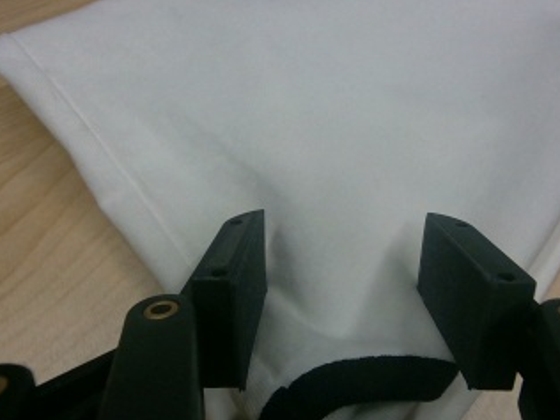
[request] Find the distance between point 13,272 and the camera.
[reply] Around 0.113 m.
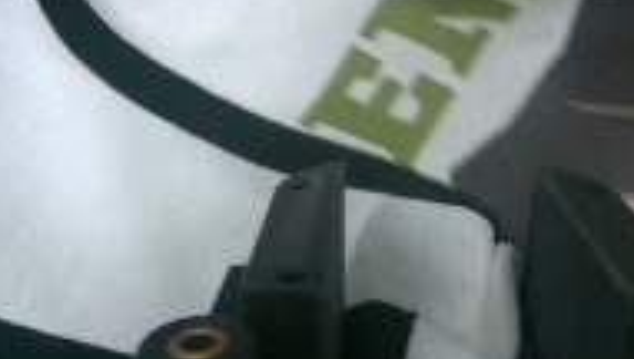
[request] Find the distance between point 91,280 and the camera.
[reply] Around 0.126 m.
